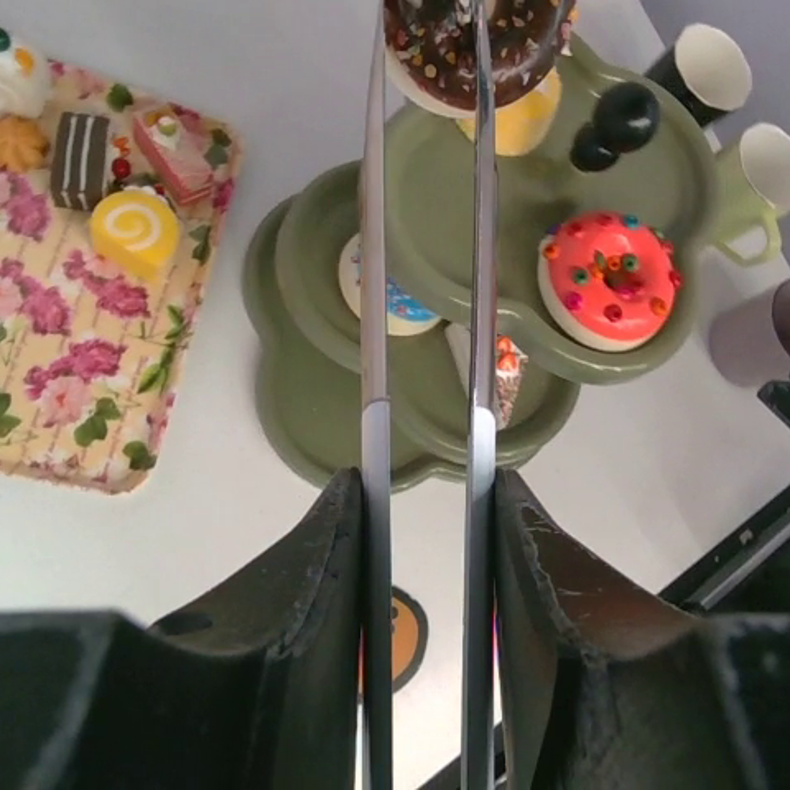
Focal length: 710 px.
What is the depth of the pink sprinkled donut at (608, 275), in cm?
33.4
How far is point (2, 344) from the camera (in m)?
0.469
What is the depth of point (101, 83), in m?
0.526
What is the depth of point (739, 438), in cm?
68.5
